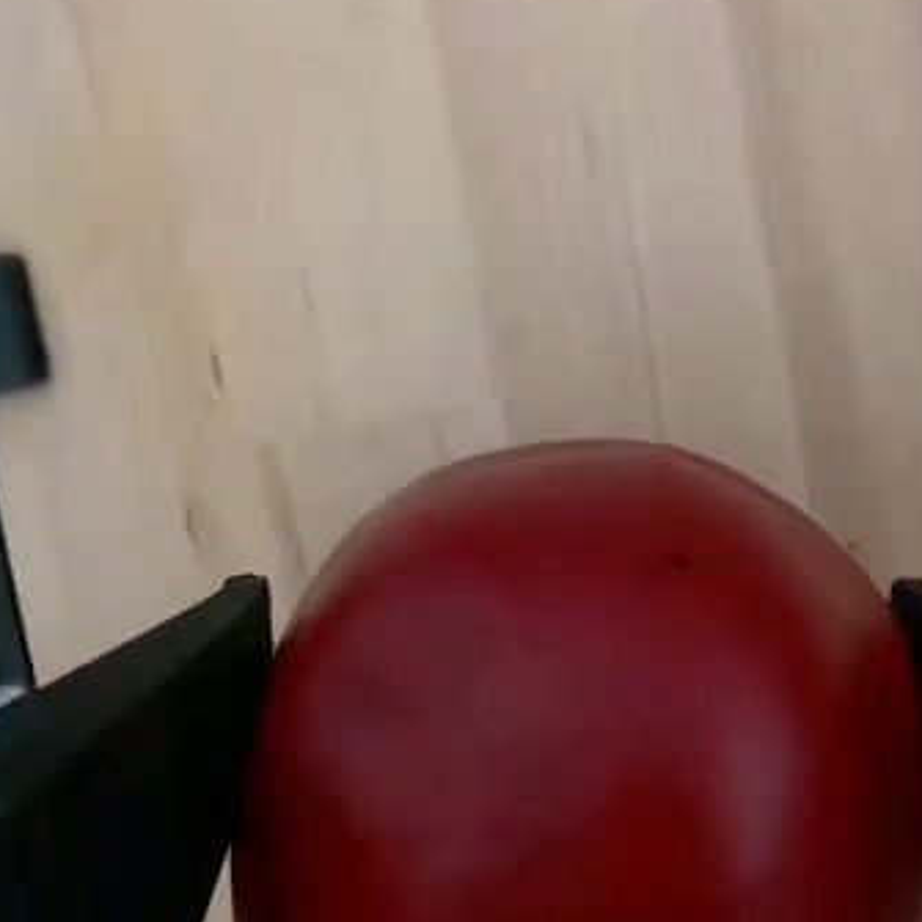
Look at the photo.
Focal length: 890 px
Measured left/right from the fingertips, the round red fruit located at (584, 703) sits 0.4 centimeters left.
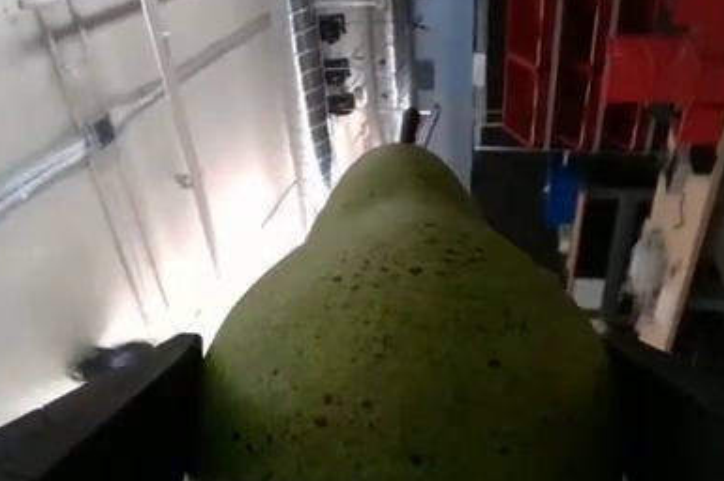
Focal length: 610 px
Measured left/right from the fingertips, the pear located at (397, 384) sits 0.4 centimeters left.
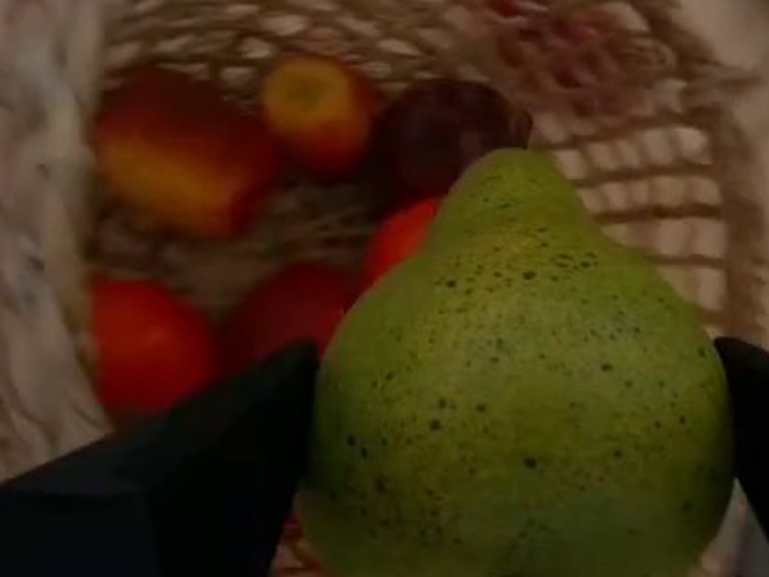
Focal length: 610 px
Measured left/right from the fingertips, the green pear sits 0.3 centimeters left.
